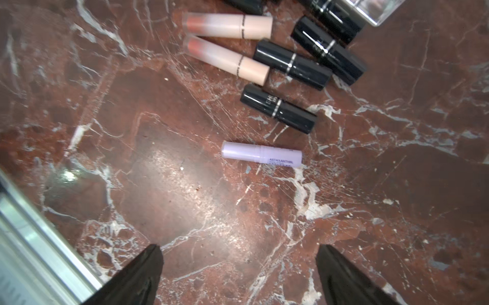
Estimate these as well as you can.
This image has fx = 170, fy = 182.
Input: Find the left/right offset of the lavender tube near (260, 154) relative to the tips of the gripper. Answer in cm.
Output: 2.1 cm to the right, approximately.
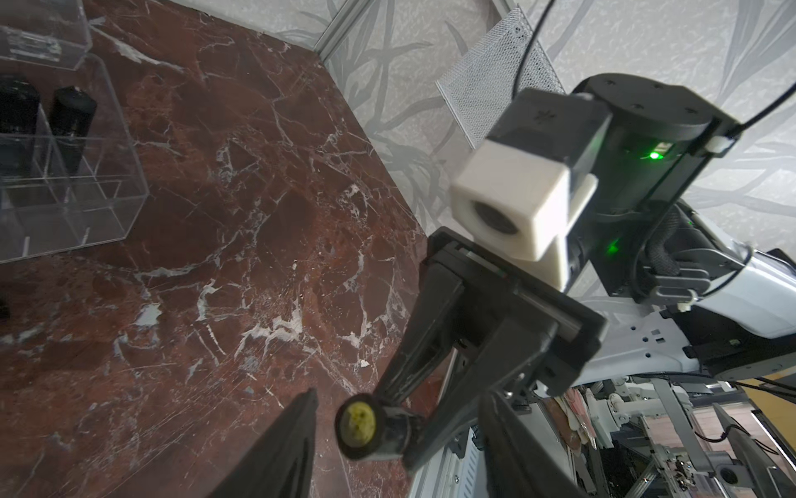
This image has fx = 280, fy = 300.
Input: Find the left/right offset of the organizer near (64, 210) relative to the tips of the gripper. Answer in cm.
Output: 26.8 cm to the left, approximately.
